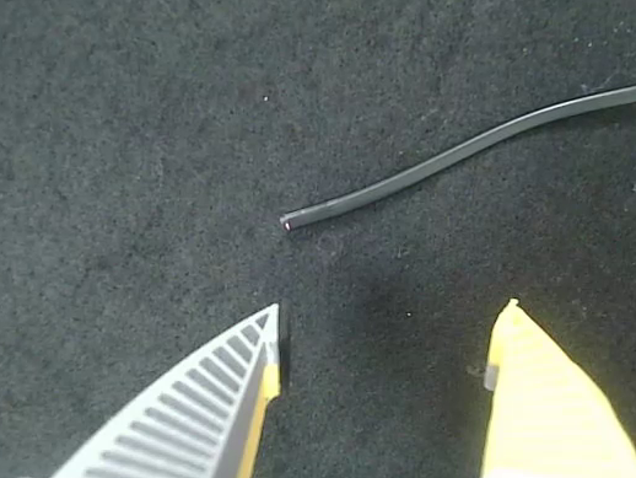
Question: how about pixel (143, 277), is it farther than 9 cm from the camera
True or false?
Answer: True.

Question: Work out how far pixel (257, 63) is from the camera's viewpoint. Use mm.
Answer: 151

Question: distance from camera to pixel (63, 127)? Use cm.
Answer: 15

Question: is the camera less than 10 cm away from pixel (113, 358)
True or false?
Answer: False.

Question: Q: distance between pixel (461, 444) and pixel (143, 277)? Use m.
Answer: 0.11

